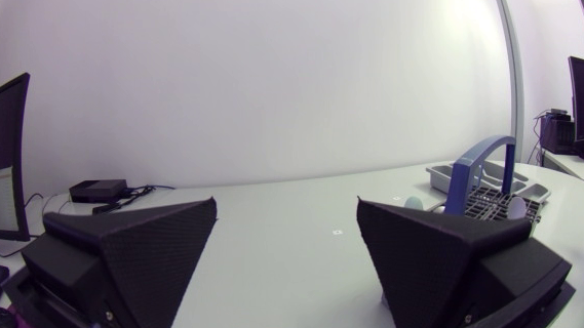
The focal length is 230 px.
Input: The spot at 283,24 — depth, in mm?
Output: 691
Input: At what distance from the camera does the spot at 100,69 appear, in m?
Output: 0.620
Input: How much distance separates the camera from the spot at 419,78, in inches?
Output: 31.5
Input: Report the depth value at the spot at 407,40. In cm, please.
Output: 75.8
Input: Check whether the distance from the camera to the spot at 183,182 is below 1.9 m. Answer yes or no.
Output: Yes.
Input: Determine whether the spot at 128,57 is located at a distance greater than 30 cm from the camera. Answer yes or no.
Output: Yes.
